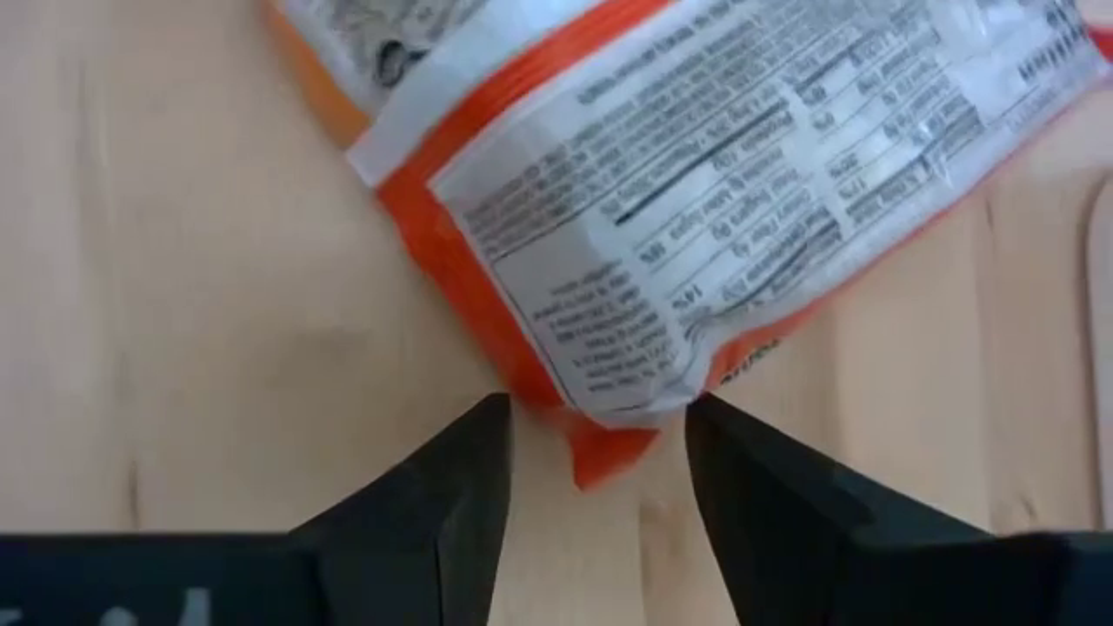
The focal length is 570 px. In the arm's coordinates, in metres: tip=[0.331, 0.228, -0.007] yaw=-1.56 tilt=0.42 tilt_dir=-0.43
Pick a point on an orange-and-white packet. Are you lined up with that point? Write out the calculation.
Orange-and-white packet: at (696, 192)
Going straight down, the gripper lands at: (608, 412)
Error right in the image ≈ 0.003 m
Error up in the image ≈ 0.036 m
Image right, in the arm's axes = (cos(yaw), sin(yaw)) = (cos(-1.56), sin(-1.56)) = (0.011, -1.000)
Image up, in the arm's axes = (-sin(yaw), cos(yaw)) = (1.000, 0.011)
Move = error right × image right + error up × image up = 0.003 × (0.011, -1.000) + 0.036 × (1.000, 0.011) = (0.036, -0.003) m
New position = tip + move = (0.331, 0.228) + (0.036, -0.003) = (0.367, 0.225) m
Distance to move = √(0.036² + (-0.003)²) = 0.036 m
Lined up (within 0.02 m)? 0.036 ≥ 0.02, so no
